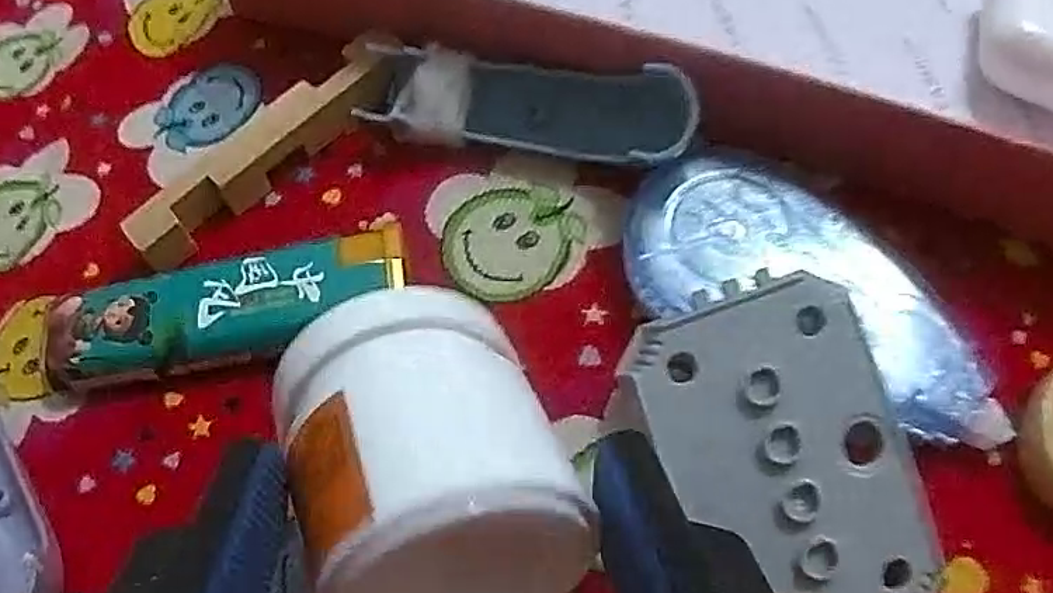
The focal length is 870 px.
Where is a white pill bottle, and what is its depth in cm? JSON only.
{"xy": [428, 471], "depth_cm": 10.4}
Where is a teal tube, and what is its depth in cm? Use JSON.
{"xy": [219, 319], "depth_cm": 16.3}
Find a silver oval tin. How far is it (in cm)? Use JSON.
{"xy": [781, 259], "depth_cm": 15.1}
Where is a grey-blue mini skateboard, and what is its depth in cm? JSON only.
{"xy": [542, 110], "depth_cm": 17.8}
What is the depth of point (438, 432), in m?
0.108
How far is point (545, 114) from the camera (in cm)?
17.8
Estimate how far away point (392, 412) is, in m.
0.112
